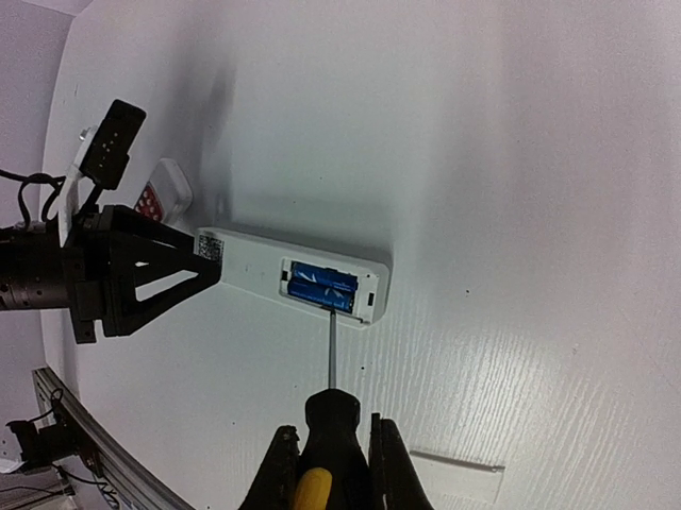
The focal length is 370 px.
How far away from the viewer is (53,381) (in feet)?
1.773

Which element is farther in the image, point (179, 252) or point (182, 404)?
point (182, 404)

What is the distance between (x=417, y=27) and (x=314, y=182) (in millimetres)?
119

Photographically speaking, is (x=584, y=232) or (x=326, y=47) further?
(x=326, y=47)

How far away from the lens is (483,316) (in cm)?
18.2

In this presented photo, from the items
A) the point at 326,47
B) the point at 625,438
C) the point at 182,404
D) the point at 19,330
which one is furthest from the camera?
the point at 19,330

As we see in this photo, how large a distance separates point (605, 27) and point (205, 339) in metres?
0.359

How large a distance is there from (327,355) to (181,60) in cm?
29.9

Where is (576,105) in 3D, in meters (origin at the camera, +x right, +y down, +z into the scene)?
(0.126, -0.078, 0.150)

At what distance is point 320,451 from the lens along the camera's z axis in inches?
3.28

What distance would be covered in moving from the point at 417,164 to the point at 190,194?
0.188m

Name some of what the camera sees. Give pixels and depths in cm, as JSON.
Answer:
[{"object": "remote", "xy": [246, 267], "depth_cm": 23.5}]

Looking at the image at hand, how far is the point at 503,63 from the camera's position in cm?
16.6

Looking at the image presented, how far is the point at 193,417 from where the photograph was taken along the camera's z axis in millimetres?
311

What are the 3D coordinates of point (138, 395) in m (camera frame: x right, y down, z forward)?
(-0.225, 0.163, 0.363)

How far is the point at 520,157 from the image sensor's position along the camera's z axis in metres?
0.167

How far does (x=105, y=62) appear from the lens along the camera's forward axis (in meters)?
0.389

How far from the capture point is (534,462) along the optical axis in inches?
6.54
